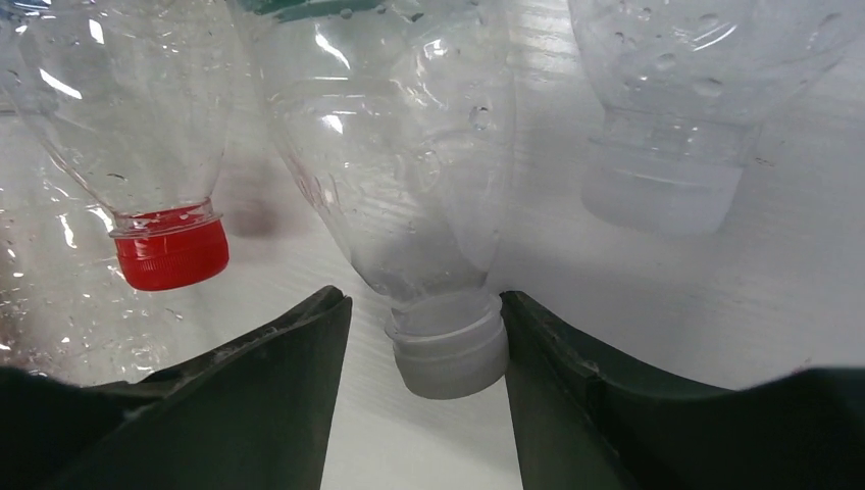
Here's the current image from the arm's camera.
If the image is rotated 180 degrees, which side of the red cap at 169,260 does the bottle at 386,79 end up on: right or left? Format: JSON
Answer:
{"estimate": "left"}
If the arms must not cross, with one working from the image's left and the other from its right, which object goes to the left arm, the white cap at 653,194 or the red cap at 169,260? Format: JSON
Answer:
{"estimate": "the red cap"}
If the white cap at 653,194 tows the bottle at 386,79 behind it, which way is the pair heading in the image, left or right? Format: JSON
Answer:
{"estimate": "right"}
Suppose a depth sensor's output is colored so far things are bright and near things are dark. Which of the bottle at 386,79 or the red cap at 169,260 shows up brighter? Format: JSON
Answer:
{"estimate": "the red cap"}
If the bottle at 386,79 is ranked as more distant from the camera than the red cap at 169,260, is that ranking wrong or correct? Format: JSON
Answer:
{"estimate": "wrong"}
